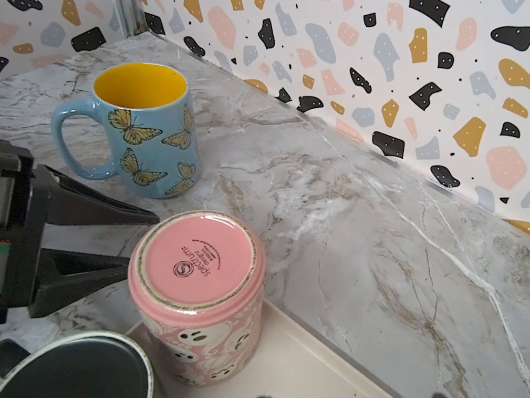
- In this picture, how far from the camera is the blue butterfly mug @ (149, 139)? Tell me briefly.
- It's roughly 38.9 cm from the lens.
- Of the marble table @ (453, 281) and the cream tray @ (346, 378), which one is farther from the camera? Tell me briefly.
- The marble table sits farther back.
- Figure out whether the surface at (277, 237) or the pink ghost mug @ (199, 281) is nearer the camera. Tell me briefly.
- Closer: the pink ghost mug @ (199, 281)
